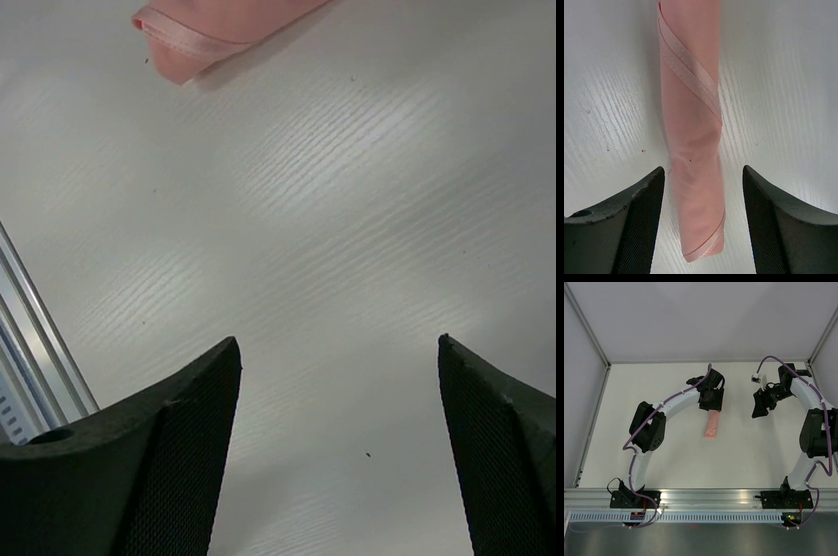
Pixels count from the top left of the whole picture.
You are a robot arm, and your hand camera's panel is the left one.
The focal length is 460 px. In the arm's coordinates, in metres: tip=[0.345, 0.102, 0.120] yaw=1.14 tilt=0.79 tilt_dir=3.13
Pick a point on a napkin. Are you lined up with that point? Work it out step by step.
Napkin: at (210, 26)
Where the gripper would land, going straight down: (417, 291)
Gap right in the image ≈ -0.104 m
Gap up in the image ≈ 0.139 m
Image right, in the arm's axes = (cos(yaw), sin(yaw)) = (cos(1.14), sin(1.14)) = (0.418, 0.909)
Image up, in the arm's axes = (-sin(yaw), cos(yaw)) = (-0.909, 0.418)
Move = gap right · image right + gap up · image up = -0.104 · (0.418, 0.909) + 0.139 · (-0.909, 0.418) = (-0.170, -0.036) m
Goal = tip + move = (0.345, 0.102) + (-0.170, -0.036) = (0.175, 0.066) m
Distance to move = √((-0.170)² + (-0.036)²) = 0.174 m
Lined up (within 0.02 m)? 0.174 ≥ 0.02, so no
